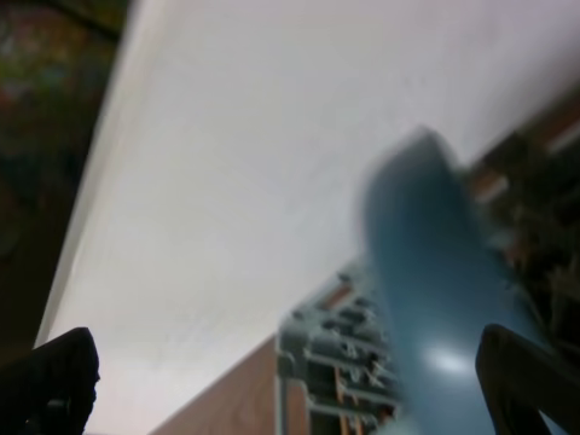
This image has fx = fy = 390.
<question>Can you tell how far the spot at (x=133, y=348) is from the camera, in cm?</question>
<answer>75.2cm</answer>
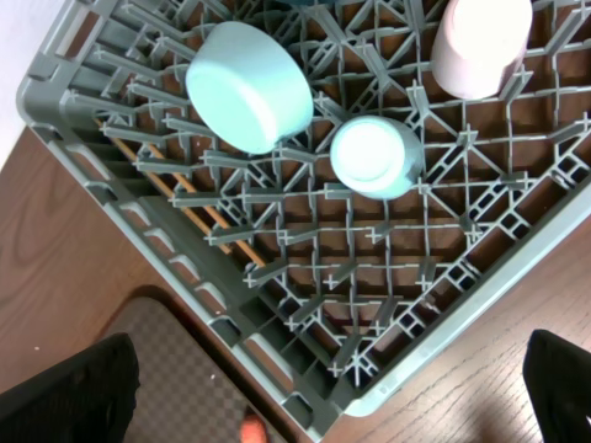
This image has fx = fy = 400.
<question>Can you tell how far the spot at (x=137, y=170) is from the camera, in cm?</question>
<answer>47.9cm</answer>
